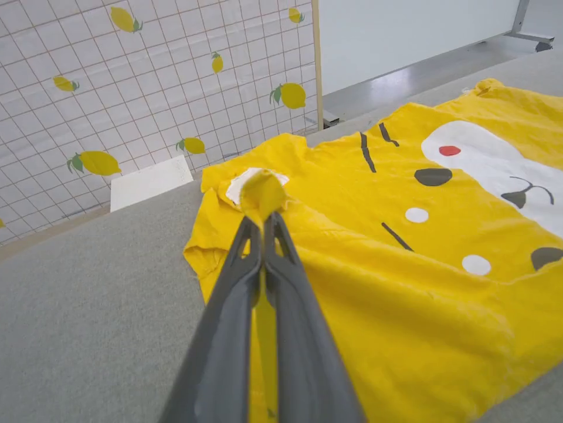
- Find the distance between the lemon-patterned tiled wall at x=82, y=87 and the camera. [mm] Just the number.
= 616
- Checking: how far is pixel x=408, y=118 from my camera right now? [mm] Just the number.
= 362
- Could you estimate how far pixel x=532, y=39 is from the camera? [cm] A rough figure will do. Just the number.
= 137
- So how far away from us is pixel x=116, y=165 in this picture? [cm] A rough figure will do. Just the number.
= 77
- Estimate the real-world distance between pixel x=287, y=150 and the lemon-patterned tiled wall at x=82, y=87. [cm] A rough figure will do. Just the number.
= 58
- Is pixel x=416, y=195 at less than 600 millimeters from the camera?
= Yes.
